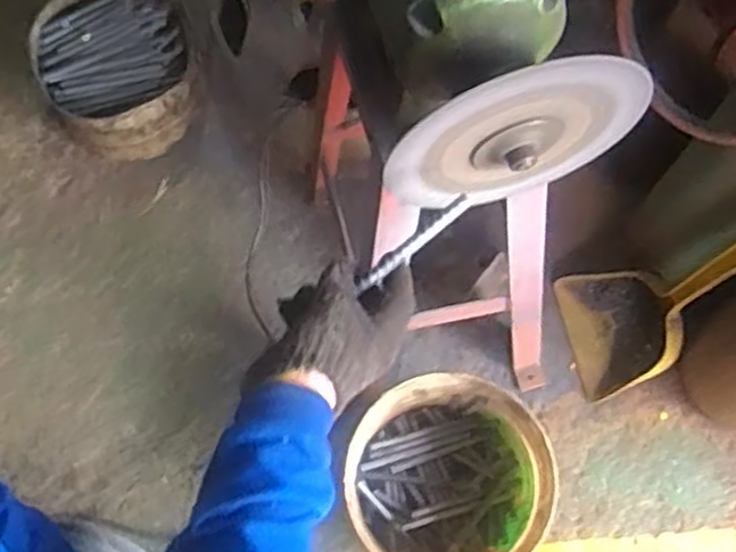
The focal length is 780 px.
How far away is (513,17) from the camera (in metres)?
0.615

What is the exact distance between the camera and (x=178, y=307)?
1470mm

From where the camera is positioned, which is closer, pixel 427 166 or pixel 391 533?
pixel 427 166

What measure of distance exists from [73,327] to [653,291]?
3.426 ft

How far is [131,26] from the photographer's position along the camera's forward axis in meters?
1.455

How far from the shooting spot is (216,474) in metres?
0.485

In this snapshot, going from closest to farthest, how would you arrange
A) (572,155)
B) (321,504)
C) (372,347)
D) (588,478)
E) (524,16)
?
(321,504) → (372,347) → (524,16) → (572,155) → (588,478)

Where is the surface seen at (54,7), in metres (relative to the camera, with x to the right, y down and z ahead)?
(-0.563, -0.482, 1.425)

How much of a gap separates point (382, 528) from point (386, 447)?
119mm

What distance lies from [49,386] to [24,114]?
542 mm

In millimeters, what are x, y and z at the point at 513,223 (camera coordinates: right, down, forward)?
(197, -71, 1051)

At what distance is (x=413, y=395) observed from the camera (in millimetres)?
1126

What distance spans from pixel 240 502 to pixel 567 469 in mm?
1030

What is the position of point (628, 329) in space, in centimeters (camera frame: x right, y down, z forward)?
(46.7, 9.6, 138.3)

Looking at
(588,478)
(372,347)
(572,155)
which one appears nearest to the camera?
(372,347)

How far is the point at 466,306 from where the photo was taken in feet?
3.851

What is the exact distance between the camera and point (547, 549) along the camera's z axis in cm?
133.9

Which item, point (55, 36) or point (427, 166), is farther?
point (55, 36)

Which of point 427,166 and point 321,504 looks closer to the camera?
point 321,504

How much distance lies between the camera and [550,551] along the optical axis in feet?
4.391

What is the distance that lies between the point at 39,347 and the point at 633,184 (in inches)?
43.28

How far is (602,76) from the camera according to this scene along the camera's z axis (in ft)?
1.844

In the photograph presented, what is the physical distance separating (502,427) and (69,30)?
1038 mm
